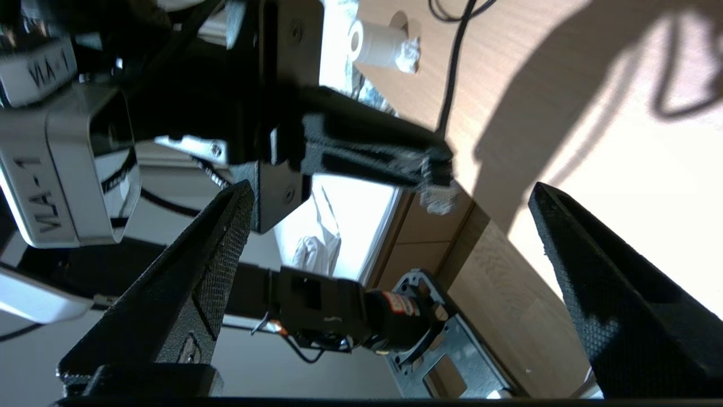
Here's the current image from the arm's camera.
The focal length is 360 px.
Estimate the real-world distance between pixel [697, 72] and the white paper roll seen at [378, 43]. 43.5 cm
How far from the camera would you say pixel [697, 72] is? 27.6 cm
how far away is pixel [446, 23] from the camera in this shot 54.4 cm
What distance is the white paper roll seen at [378, 43] from the camera at? 60.5 cm
Taking 80 cm as the threshold, is pixel [478, 245] beyond it from the camera? (Y/N) Y
